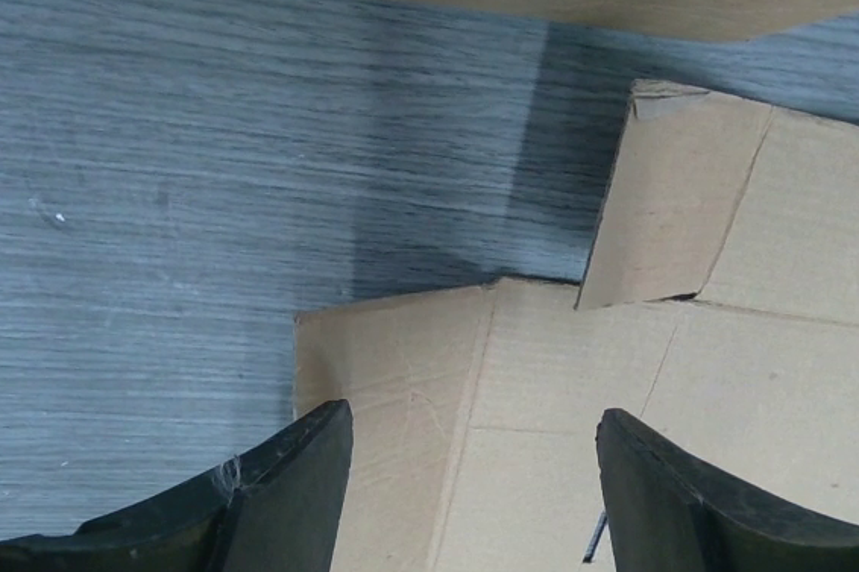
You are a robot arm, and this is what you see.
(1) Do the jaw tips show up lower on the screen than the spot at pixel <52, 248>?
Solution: yes
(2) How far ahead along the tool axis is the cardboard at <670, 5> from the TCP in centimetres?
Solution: 4.6
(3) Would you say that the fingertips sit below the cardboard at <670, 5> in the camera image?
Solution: yes
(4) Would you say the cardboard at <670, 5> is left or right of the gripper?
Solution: right
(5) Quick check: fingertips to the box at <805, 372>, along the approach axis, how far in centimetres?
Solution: 4.2
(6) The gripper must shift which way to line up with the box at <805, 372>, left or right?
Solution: right
